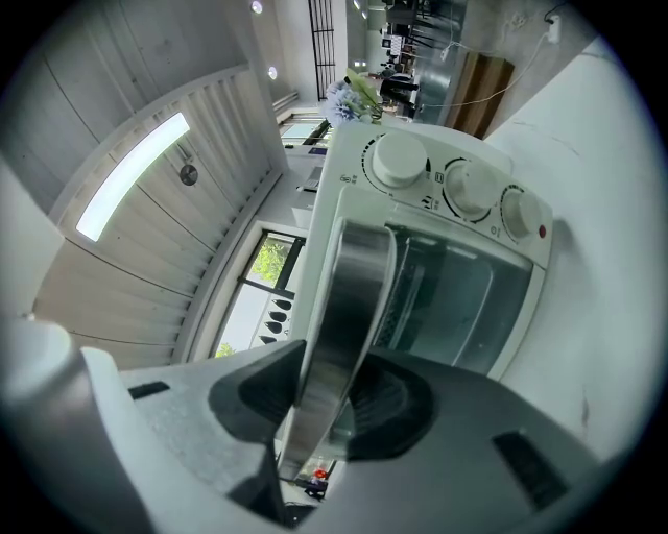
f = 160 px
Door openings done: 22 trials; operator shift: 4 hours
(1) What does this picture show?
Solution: A fisheye view shows a gripper at a white toaster oven with three knobs, in a bright room with windows and pale blue flowers in the background.
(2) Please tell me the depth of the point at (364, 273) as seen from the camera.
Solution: 6.0 cm
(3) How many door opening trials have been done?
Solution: 22 trials have been done.
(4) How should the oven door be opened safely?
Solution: Grip the handle firmly in the middle and pull the door open slowly, without touching the glass.
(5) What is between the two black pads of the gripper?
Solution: The shiny metal handle of the small oven is between the gripper's black pads.
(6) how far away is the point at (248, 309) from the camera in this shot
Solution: 216.8 cm
